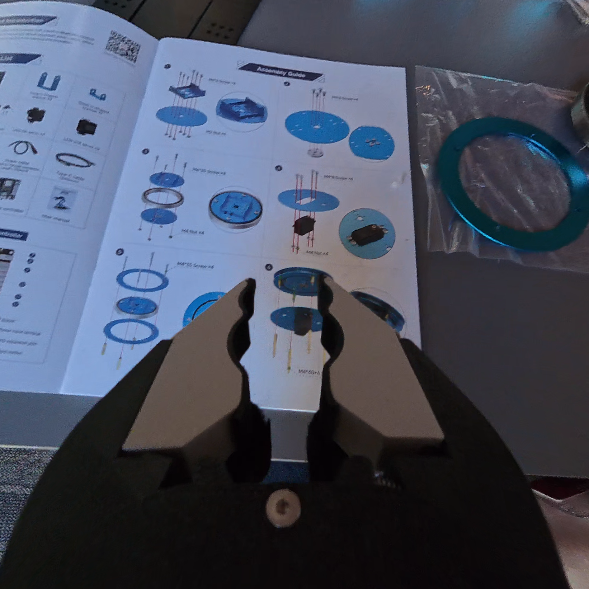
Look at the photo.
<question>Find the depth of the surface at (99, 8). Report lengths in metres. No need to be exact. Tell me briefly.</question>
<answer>Estimated at 0.26 m.</answer>
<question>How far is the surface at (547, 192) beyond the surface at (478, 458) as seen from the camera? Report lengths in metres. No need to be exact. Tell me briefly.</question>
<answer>Estimated 0.17 m.</answer>
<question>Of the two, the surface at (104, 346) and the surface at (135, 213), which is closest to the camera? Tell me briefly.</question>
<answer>The surface at (104, 346).</answer>
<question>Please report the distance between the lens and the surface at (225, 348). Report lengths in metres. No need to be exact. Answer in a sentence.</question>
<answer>That's 0.09 m.</answer>
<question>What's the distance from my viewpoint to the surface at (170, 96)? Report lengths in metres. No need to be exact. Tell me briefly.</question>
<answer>About 0.23 m.</answer>
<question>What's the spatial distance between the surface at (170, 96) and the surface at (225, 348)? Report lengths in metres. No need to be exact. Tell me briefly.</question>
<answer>roughly 0.23 m</answer>
